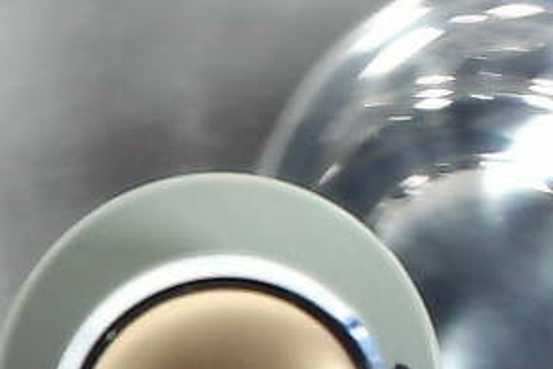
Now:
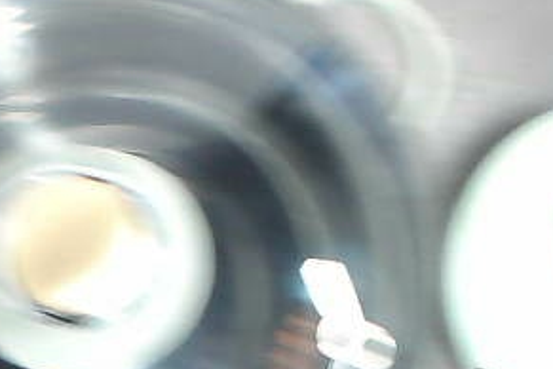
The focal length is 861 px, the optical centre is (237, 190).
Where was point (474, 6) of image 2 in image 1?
out of view
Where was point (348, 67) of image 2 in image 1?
out of view
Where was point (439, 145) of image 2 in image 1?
out of view
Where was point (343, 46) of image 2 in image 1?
out of view
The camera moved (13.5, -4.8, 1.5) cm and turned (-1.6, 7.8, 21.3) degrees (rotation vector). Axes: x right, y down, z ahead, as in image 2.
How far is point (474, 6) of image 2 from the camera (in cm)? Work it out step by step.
In image 1: out of view, so can't triangulate
Estimated depth ≈ 48.6 cm
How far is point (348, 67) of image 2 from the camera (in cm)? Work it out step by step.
In image 1: out of view, so can't triangulate
Estimated depth ≈ 32.0 cm
